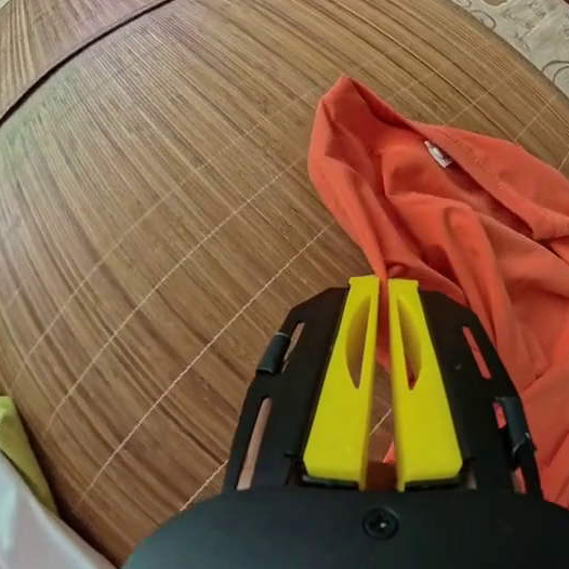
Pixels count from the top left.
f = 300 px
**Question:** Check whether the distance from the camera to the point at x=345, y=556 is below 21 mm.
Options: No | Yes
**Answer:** No

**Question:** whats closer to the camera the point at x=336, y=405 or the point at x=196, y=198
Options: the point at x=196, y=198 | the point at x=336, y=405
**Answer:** the point at x=336, y=405

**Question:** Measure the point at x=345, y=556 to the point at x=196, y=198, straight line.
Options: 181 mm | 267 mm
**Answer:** 267 mm

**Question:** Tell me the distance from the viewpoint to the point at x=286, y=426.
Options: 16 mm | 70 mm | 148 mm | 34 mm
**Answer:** 70 mm

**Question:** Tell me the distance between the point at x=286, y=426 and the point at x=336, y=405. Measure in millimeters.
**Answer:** 14 mm

